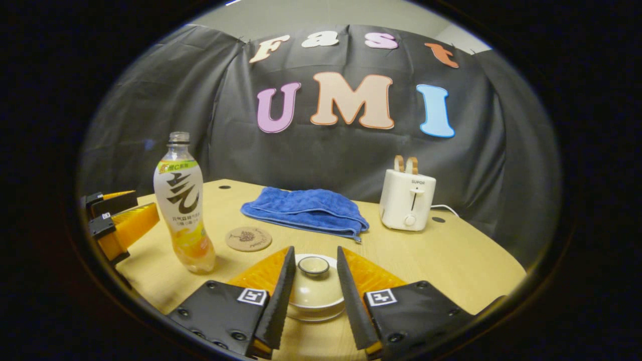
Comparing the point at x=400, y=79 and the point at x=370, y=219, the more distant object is the point at x=400, y=79.
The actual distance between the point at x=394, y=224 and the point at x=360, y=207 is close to 20.2 cm.
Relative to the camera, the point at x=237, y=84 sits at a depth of 78.3 cm.
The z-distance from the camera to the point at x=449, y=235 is 33.4 cm.
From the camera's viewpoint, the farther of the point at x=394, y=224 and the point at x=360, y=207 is the point at x=360, y=207.
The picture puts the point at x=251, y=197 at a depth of 56.0 cm.
